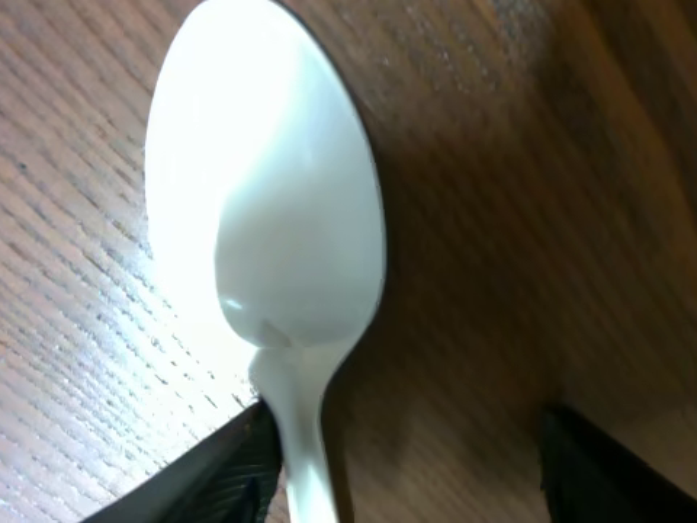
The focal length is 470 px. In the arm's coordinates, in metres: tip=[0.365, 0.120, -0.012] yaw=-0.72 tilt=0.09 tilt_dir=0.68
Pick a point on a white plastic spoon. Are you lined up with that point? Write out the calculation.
White plastic spoon: at (267, 217)
Spot straight below the gripper: (399, 424)
Error right in the image ≈ -0.023 m
Error up in the image ≈ 0.044 m
Image right, in the arm's axes = (cos(yaw), sin(yaw)) = (cos(-0.72), sin(-0.72)) = (0.752, -0.659)
Image up, in the arm's axes = (-sin(yaw), cos(yaw)) = (0.659, 0.752)
Move = error right × image right + error up × image up = -0.023 × (0.752, -0.659) + 0.044 × (0.659, 0.752) = (0.012, 0.048) m
New position = tip + move = (0.365, 0.120) + (0.012, 0.048) = (0.377, 0.168) m
Length of the move = √(0.012² + 0.048²) = 0.049 m
Lined up (within 0.02 m)? 0.049 ≥ 0.02, so no
